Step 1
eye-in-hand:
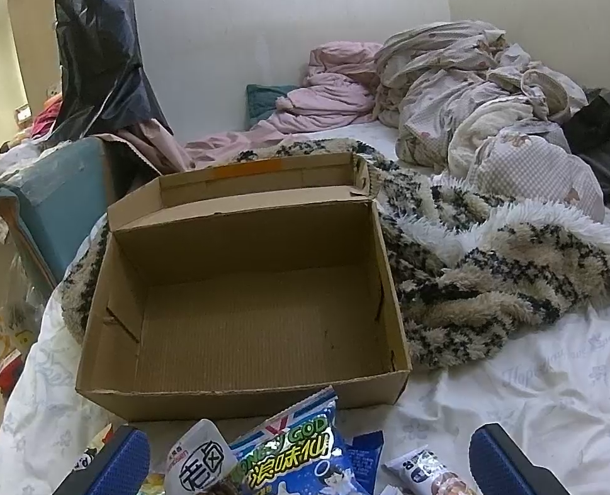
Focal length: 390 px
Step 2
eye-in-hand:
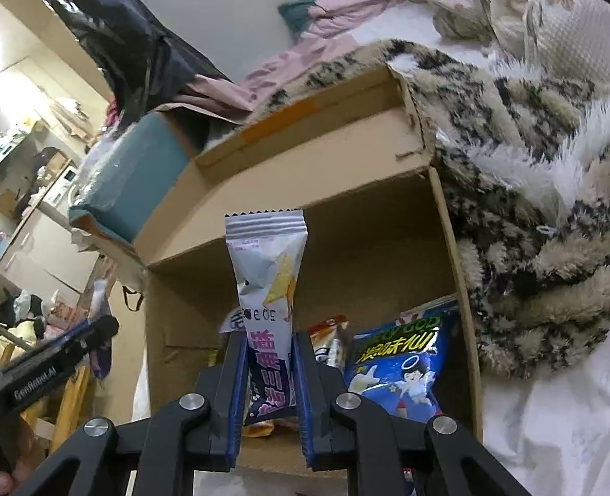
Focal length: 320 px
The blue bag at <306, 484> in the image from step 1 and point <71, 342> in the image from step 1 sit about 421 mm from each other.
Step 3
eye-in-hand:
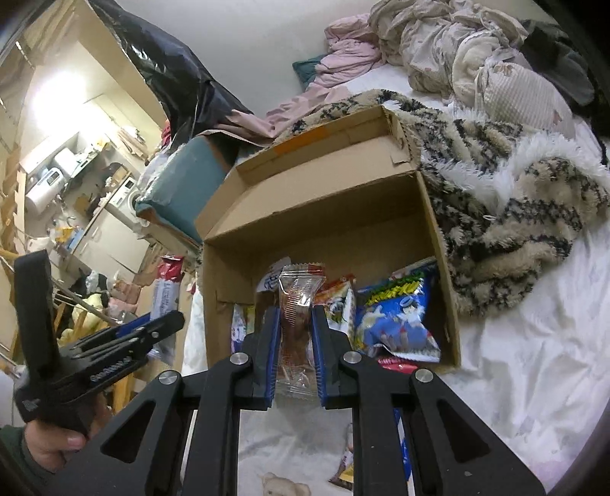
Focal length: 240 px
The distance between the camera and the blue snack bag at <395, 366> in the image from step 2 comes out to 187 mm.
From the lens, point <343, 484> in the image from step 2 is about 219 mm away.
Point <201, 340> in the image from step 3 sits 421 mm from the camera.
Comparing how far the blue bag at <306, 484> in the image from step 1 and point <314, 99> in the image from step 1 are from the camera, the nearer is the blue bag at <306, 484> in the image from step 1.
